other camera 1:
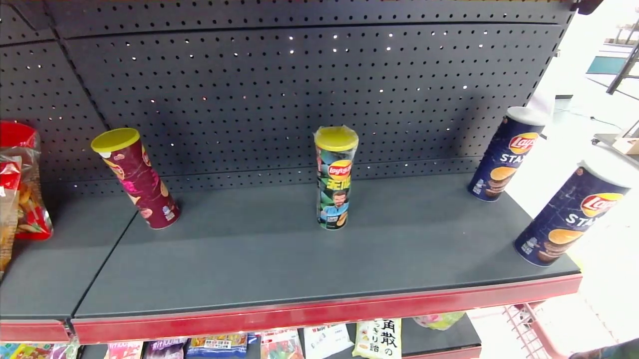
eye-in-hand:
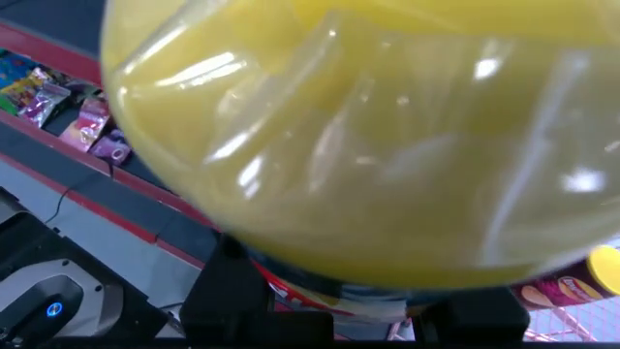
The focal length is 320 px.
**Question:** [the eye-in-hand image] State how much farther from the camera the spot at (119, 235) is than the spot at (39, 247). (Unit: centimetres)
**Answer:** 82.3 cm

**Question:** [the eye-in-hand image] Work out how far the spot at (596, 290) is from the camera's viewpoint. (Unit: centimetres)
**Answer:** 43.8 cm

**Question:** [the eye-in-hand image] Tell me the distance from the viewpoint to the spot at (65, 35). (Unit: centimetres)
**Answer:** 50.2 cm

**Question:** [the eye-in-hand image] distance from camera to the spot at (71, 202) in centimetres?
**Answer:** 130.3 cm

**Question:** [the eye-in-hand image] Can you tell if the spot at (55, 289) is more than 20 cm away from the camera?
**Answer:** yes

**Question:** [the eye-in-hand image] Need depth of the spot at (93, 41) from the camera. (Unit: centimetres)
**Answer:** 49.2 cm

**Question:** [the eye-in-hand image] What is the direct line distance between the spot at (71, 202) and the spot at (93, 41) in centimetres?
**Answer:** 107.9 cm

